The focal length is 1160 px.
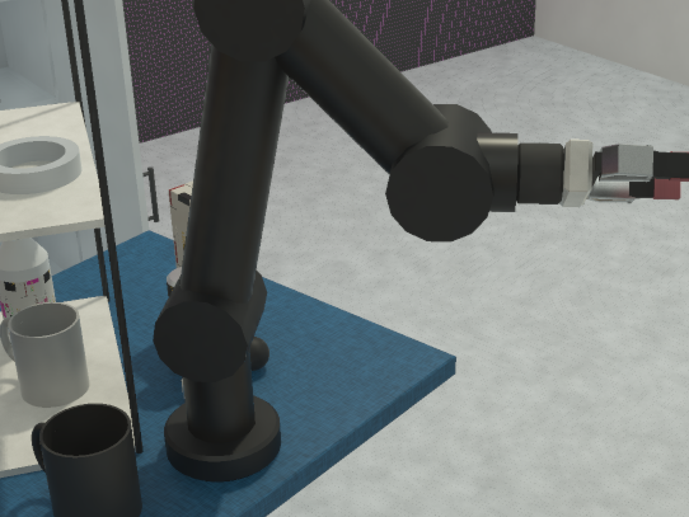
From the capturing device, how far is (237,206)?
1130 mm

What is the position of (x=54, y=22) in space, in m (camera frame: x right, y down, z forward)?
(-0.569, -0.463, 2.277)

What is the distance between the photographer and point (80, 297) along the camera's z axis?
162.9cm

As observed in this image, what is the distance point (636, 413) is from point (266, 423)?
1.437 m

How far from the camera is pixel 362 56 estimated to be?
41.54 inches

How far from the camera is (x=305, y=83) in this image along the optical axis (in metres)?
1.064

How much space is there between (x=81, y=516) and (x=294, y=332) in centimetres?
44.4

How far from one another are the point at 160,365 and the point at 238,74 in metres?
0.528

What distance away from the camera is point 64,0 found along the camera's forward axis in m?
1.416

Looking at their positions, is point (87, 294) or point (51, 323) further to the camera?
point (87, 294)

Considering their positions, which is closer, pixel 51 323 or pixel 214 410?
pixel 214 410

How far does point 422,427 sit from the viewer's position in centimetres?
250.6

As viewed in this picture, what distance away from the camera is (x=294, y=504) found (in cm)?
229.3

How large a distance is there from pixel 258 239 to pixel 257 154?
0.105 m

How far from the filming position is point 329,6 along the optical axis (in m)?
1.055

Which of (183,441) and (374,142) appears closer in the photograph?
(374,142)

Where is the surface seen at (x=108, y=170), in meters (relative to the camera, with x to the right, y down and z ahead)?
(-0.460, -0.171, 2.269)
